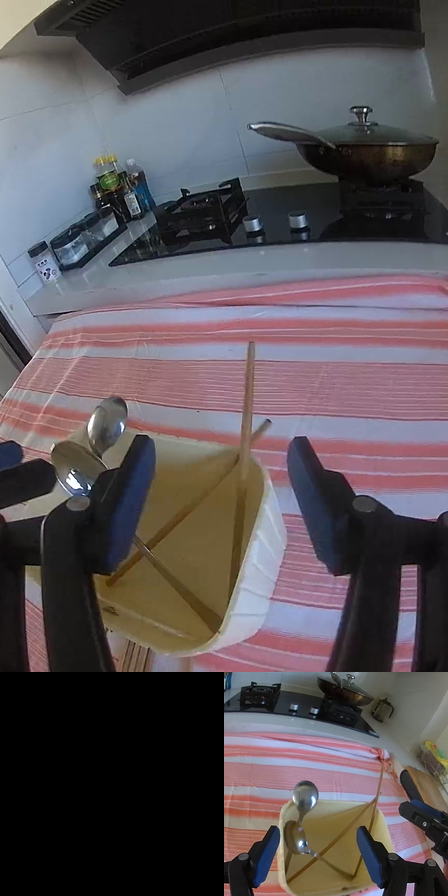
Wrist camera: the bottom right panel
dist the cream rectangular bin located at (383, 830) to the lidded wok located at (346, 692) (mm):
574
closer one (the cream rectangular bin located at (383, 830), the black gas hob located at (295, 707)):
cream rectangular bin
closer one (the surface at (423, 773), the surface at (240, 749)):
surface at (240, 749)
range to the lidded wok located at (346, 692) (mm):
528
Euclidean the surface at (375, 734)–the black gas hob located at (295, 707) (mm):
396
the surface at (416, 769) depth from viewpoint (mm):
560
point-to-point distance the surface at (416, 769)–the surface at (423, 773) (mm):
57
